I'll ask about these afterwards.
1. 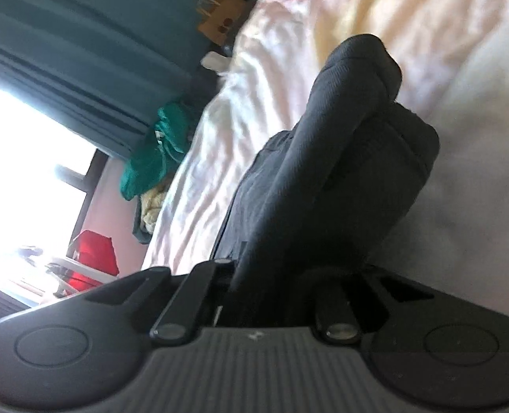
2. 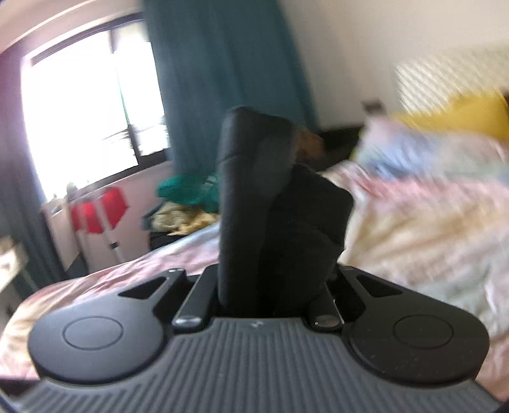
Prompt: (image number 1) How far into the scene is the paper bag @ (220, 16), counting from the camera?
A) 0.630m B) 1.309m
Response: B)

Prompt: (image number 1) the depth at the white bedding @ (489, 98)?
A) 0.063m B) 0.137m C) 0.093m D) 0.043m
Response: B)

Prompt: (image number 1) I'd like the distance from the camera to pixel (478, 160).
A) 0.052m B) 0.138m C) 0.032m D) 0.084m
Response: B)

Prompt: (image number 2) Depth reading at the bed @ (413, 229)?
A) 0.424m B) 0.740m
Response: A)

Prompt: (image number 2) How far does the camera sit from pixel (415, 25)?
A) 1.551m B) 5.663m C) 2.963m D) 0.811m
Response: D)

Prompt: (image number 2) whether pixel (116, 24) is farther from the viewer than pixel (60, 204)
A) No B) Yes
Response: B)

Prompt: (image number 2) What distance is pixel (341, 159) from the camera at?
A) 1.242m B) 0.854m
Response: A)

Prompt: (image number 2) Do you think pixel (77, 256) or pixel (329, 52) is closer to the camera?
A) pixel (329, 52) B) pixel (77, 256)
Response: B)

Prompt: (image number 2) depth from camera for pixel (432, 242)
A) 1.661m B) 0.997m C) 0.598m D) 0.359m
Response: D)

